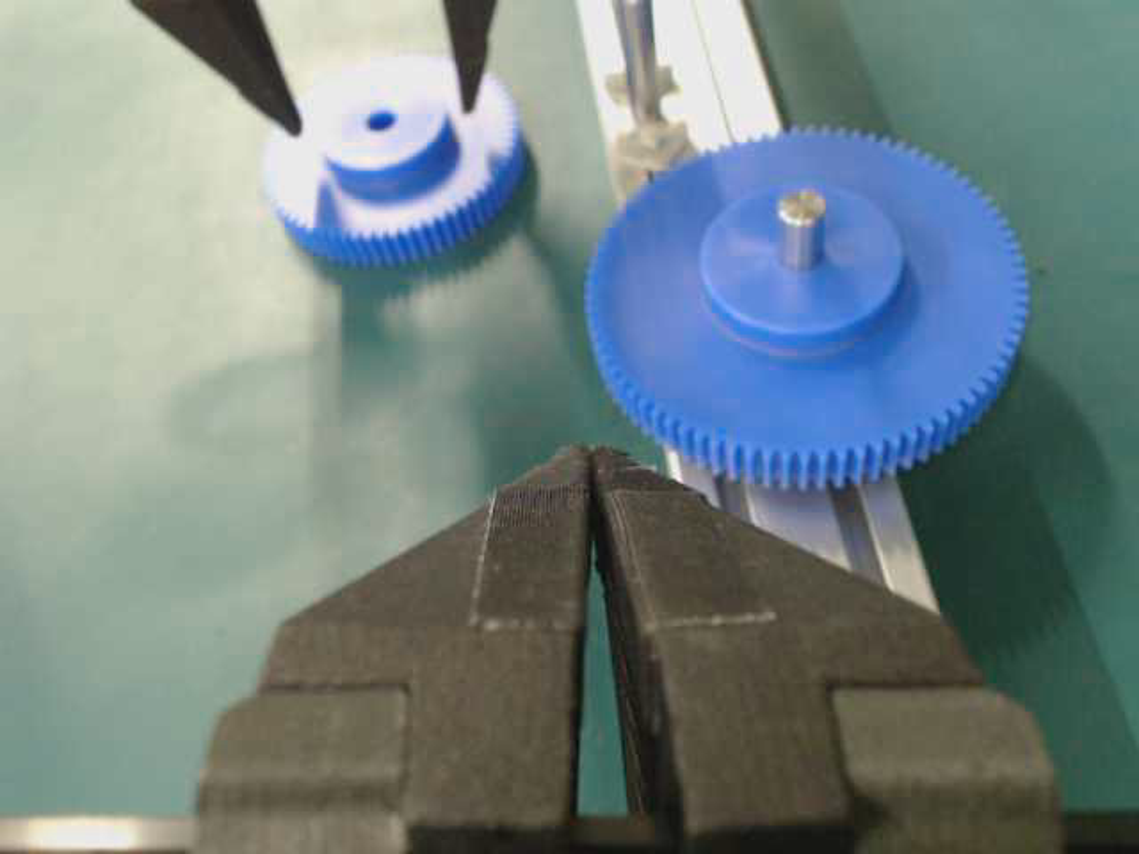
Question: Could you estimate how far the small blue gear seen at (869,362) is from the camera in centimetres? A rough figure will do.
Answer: 30

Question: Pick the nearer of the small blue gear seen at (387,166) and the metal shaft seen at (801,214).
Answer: metal shaft

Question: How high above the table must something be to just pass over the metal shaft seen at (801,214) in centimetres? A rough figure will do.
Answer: 8

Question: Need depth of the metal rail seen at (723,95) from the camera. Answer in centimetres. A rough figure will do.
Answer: 41

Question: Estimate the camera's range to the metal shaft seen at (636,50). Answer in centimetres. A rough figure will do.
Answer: 38

